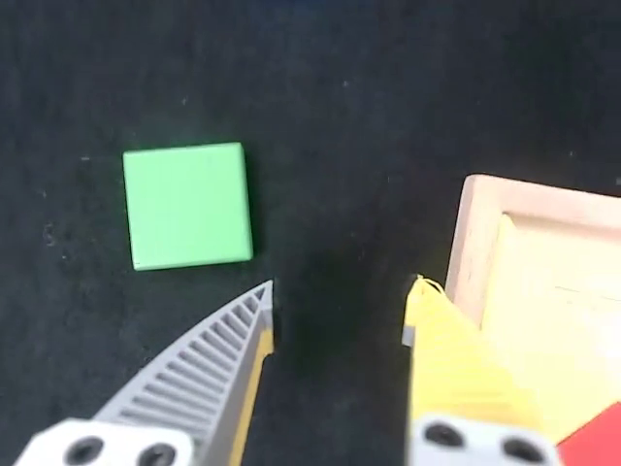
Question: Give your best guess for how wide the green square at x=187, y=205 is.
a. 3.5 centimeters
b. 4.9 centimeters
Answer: a. 3.5 centimeters

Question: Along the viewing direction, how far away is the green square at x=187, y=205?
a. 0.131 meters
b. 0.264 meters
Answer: a. 0.131 meters

